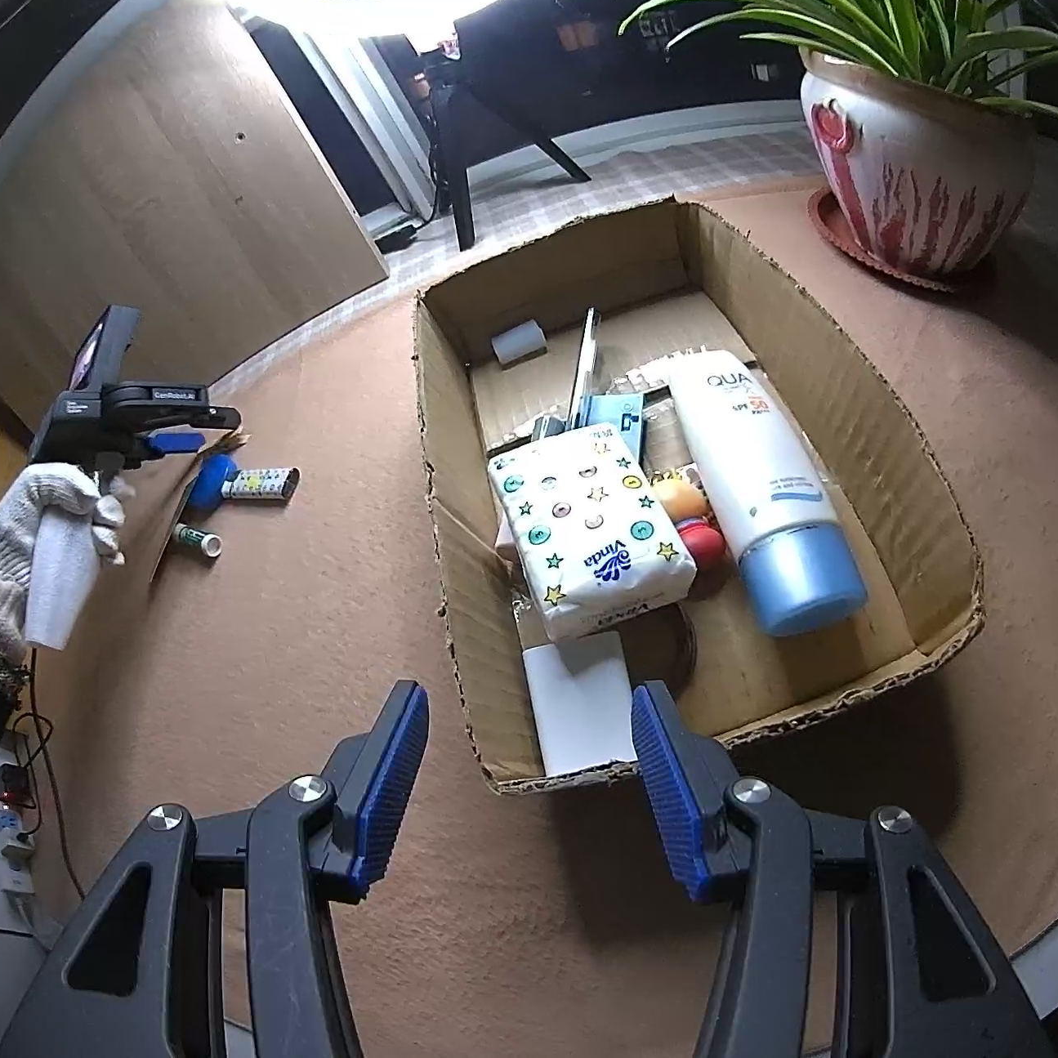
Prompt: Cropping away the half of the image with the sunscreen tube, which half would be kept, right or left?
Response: left

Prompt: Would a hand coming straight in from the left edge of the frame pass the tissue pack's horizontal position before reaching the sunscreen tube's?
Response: yes

